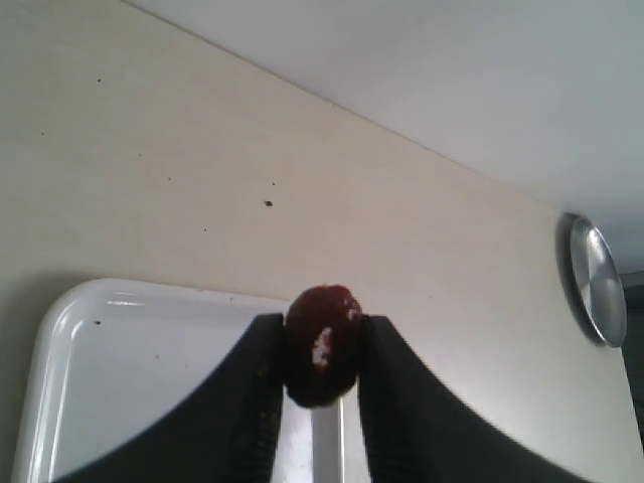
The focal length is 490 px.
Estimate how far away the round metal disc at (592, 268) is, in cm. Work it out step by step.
True size ≈ 19.9 cm
Edge pixels: (575, 221), (621, 344)
Size in pixels = √((621 - 575)² + (344 - 221)²) = 131 px
Depth = focal length · true size / size in pixels = 490 · 19.9 / 131 = 74.4 cm
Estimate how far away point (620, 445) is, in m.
0.69
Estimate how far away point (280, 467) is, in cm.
30.0
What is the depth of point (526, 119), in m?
0.48
